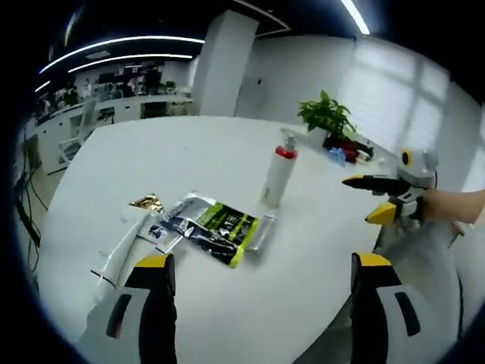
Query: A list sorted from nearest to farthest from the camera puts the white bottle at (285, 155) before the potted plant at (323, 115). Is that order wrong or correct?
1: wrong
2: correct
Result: 2: correct
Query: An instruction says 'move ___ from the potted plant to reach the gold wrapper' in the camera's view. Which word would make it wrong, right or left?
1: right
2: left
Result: 1: right
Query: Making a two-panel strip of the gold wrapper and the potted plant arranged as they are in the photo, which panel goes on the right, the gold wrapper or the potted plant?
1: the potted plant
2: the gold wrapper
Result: 1: the potted plant
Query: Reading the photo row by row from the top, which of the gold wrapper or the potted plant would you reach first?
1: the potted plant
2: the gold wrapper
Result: 1: the potted plant
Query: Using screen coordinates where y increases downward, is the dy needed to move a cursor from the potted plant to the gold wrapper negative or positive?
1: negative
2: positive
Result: 2: positive
